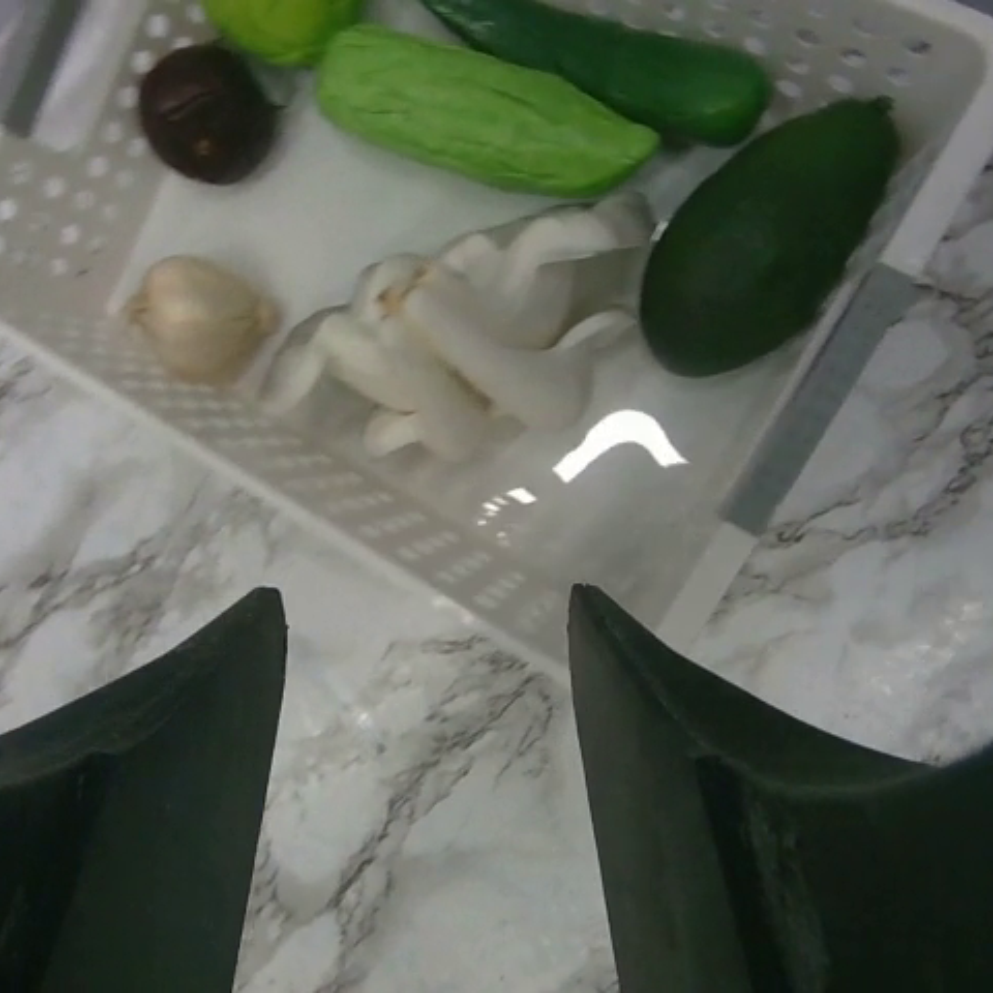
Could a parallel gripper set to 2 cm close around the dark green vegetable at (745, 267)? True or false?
false
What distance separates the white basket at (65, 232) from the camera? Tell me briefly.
It's about 32.7 cm away.
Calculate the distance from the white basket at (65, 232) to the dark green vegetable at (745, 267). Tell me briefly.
The distance is about 26.3 cm.
